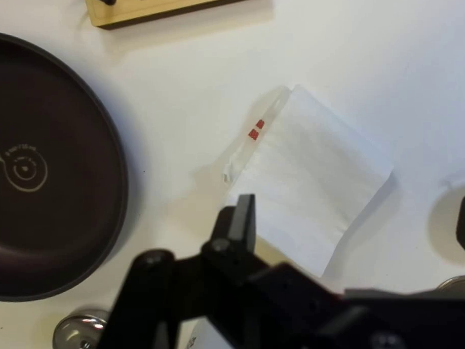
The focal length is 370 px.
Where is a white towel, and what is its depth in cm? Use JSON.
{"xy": [315, 171], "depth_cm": 43.1}
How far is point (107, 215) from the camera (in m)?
0.477
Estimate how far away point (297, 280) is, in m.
0.093
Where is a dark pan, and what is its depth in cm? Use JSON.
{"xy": [36, 227], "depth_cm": 48.7}
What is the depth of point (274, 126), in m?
0.428
